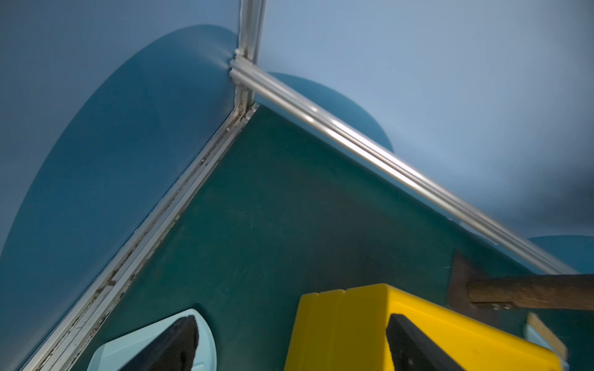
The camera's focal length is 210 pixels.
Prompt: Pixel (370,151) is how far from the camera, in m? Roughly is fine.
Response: 0.45 m

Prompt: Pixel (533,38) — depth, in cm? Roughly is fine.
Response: 27 cm

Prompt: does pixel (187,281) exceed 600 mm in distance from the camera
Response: no

